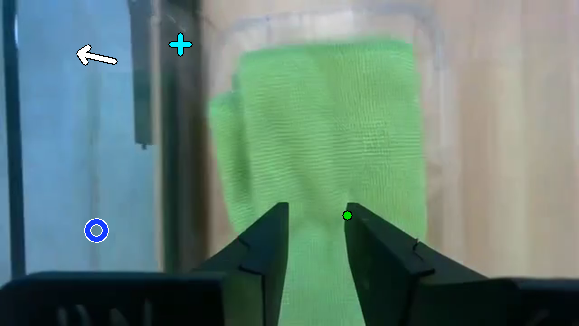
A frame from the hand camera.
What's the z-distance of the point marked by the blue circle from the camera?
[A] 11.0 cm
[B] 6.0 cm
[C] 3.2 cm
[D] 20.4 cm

D

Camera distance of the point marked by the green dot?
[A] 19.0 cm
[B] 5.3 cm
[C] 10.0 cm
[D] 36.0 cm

C

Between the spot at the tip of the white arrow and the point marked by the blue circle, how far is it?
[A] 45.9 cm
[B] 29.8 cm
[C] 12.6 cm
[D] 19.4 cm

C

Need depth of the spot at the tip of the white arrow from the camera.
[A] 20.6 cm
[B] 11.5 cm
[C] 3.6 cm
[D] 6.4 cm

A

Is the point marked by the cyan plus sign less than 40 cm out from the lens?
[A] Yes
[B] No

A

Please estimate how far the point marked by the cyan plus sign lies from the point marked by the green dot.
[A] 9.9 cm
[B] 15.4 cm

B

